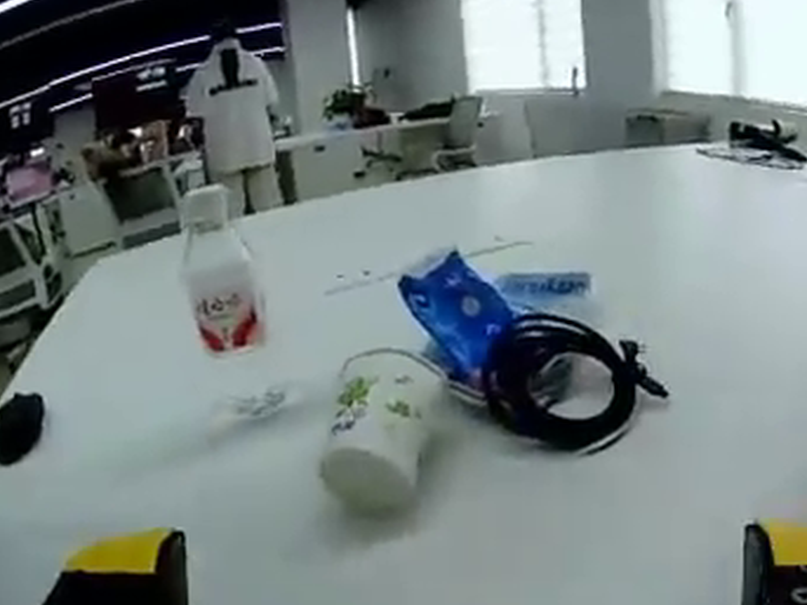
Operator: Does the paper cup @ (389, 391) fit in 0.03 m of space side to side?
Robot: No
Operator: The plastic bottle @ (222, 286) and the blue packet @ (445, 295): which is further from the camera?
Robot: The blue packet
Operator: Guess how far the paper cup @ (389, 391) is from the lens. I need it in metres.
Robot: About 0.279 m
